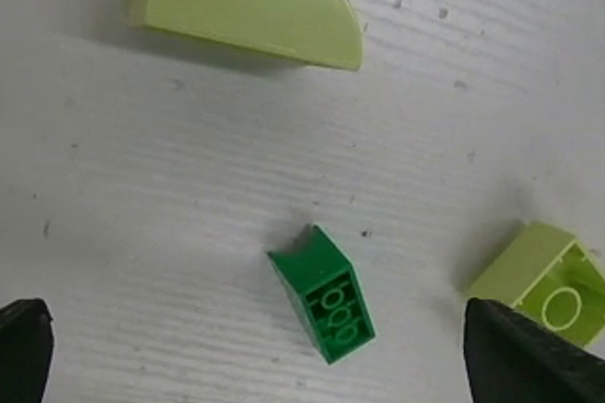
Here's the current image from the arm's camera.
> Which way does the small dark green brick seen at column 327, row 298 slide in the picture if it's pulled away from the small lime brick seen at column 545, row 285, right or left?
Left.
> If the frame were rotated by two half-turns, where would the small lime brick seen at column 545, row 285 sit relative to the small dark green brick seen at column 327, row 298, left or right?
Right.
